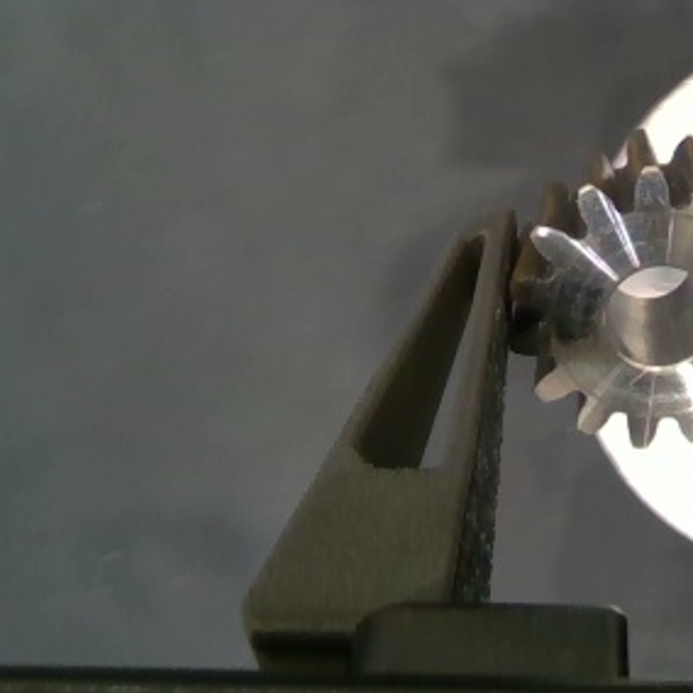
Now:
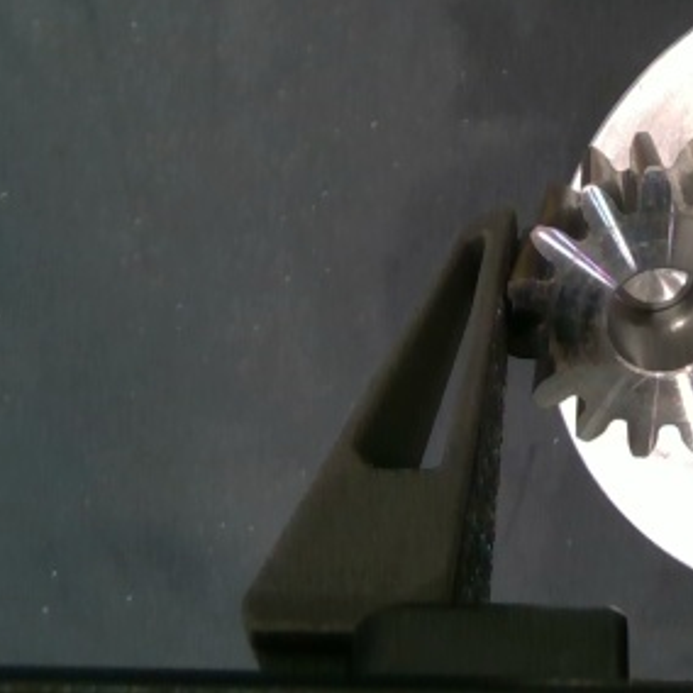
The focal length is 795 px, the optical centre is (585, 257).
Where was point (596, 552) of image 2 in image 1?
[613, 534]
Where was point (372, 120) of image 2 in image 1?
[423, 140]
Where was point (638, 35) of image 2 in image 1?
[659, 69]
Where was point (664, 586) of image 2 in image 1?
[674, 565]
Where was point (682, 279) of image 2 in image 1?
moved
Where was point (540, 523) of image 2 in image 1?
[563, 507]
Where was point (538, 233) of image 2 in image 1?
on the gripper
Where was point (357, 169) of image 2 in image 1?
[408, 184]
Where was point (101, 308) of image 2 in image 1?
[166, 308]
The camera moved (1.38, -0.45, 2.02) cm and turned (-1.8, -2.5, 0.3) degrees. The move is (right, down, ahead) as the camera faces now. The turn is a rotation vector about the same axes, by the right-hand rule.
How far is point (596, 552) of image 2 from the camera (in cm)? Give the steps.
In image 1: (613, 534)
Lens distortion: small
Without the rotation = (613, 534) rotated by (1.8, 2.5, -0.3) degrees = (649, 507)
Disparity in x = 649 − 596 = 53 px
Pixels from centre = 649 − 585 = 64 px
Depth = (focal length × move right − pixels from centre × move ahead) / disparity = (795 × 1.38 − 64 × 2.02) / 53 = (1097.1 − 129.28) / 53 = 967.82 / 53 = 18.3 cm
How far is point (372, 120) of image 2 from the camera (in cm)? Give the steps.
In image 1: (423, 140)
Lens distortion: small
Without the rotation = (423, 140) rotated by (1.8, 2.5, -0.3) degrees = (457, 116)
Disparity in x = 457 − 372 = 85 px
Pixels from centre = 457 − 585 = -128 px
Depth = (focal length × move right − pixels from centre × move ahead) / disparity = (795 × 1.38 − (-128) × 2.02) / 85 = (1097.1 − (-258.56)) / 85 = 1355.66 / 85 = 15.9 cm
